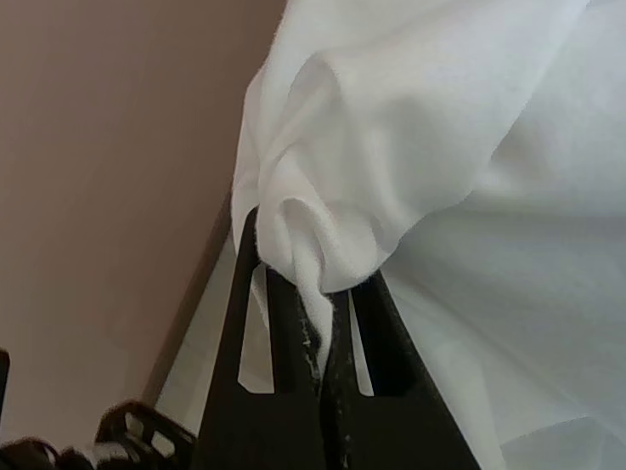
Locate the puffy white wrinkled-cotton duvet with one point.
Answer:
(480, 155)

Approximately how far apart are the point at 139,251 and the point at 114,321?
14.1 centimetres

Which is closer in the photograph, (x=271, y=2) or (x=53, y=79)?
(x=53, y=79)

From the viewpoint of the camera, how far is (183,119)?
3.185 feet

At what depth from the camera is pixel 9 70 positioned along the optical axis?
0.713 metres

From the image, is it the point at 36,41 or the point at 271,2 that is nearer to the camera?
the point at 36,41

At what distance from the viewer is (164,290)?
3.512ft

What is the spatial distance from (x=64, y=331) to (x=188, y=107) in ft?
1.477

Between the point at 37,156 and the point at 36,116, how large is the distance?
0.060 meters

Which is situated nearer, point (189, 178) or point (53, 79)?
point (53, 79)

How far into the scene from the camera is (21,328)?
85.0 cm

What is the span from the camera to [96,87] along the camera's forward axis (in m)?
0.820

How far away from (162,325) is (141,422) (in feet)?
1.287

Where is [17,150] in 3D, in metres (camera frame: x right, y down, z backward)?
(-0.423, -0.122, -0.755)

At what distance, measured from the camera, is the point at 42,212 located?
2.676ft

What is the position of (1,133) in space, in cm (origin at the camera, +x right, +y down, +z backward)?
(-43.3, -14.1, -73.1)

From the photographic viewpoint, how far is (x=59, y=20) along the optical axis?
0.744m

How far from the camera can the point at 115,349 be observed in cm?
102.1
